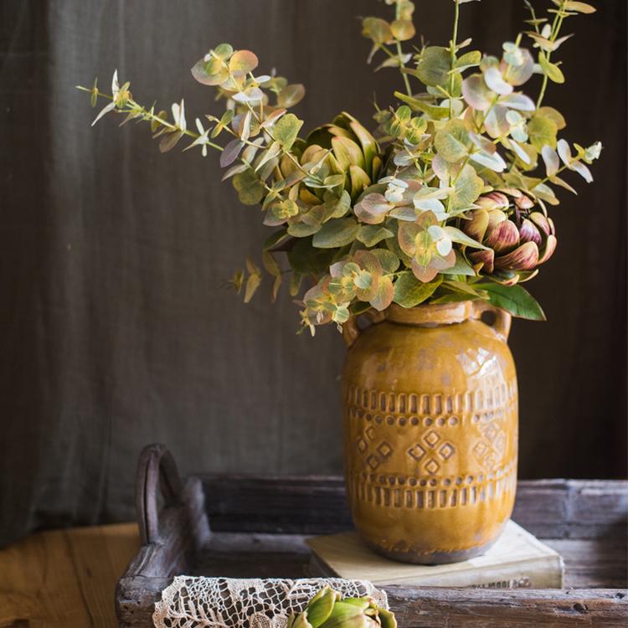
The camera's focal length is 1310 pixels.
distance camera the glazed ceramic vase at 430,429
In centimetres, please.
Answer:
122.5 centimetres
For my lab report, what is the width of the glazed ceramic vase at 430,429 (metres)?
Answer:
0.162 metres
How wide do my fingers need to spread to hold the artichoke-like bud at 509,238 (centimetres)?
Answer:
7.8 centimetres
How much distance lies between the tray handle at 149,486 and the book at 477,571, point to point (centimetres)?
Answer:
33.8 centimetres
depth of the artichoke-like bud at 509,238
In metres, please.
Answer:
1.157 metres
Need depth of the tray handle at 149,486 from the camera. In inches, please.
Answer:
52.0 inches
